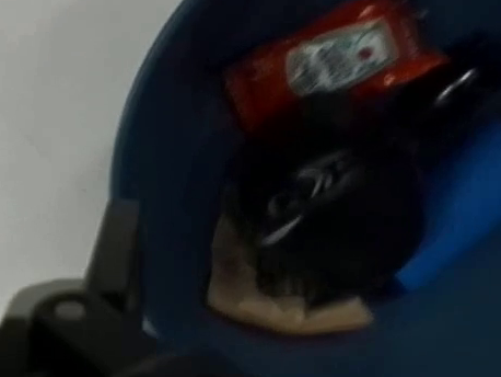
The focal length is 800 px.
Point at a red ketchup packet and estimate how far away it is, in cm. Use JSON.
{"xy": [362, 52], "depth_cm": 24.8}
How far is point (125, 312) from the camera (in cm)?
12.5
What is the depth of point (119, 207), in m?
0.153
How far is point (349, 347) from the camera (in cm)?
28.2
